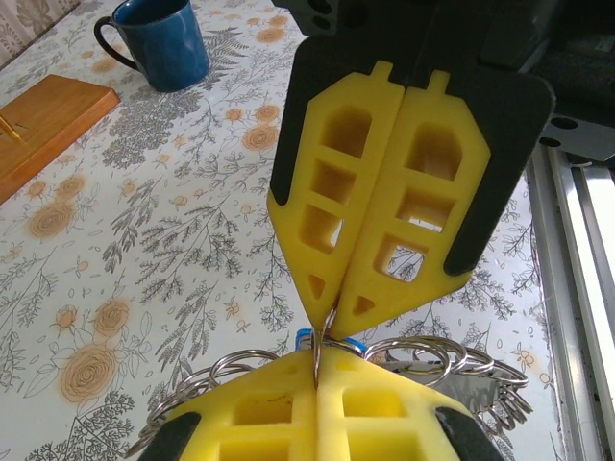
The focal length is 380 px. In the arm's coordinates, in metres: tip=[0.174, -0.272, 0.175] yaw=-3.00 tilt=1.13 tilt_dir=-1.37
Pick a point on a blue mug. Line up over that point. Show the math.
Blue mug: pixel (159, 43)
Spot straight below the gripper: (353, 456)
Gap right in the picture ≈ -0.180 m
Gap up in the picture ≈ 0.388 m
Picture right, in the arm's axes = (cos(yaw), sin(yaw)) = (cos(-3.00), sin(-3.00)) = (-0.990, -0.141)
Picture up, in the arm's axes = (-sin(yaw), cos(yaw)) = (0.141, -0.990)
Move = gap right × picture right + gap up × picture up = -0.180 × (-0.990, -0.141) + 0.388 × (0.141, -0.990) = (0.233, -0.359) m
Goal = tip + move = (0.174, -0.272) + (0.233, -0.359) = (0.407, -0.631) m
Distance to move = √(0.233² + (-0.359)²) = 0.428 m
Lined up before moving (within 0.02 m)? 0.428 ≥ 0.02, so no
